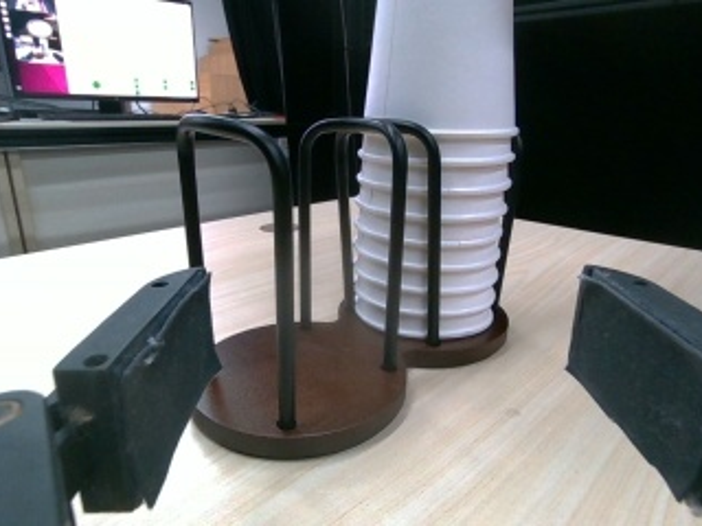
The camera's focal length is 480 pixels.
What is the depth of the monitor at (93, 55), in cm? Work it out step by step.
Real span ≈ 60.9 cm
Opposite edges: (7, 55), (196, 55)
Span in the image = 196 - 7 = 189 px
Distance from the camera = focal length * real span / span in the image = 480 * 60.9 / 189 = 154.7 cm
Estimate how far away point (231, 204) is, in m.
1.821
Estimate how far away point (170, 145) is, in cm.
154.6
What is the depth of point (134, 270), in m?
0.408
